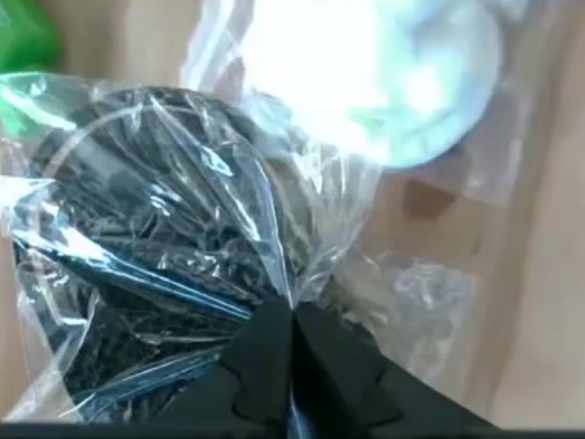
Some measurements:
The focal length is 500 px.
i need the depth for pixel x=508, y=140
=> 157 millimeters
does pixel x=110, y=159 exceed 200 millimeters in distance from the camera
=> No
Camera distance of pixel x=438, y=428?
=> 58 millimeters
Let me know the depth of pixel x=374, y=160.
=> 152 millimeters
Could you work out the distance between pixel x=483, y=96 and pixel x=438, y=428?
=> 109 millimeters
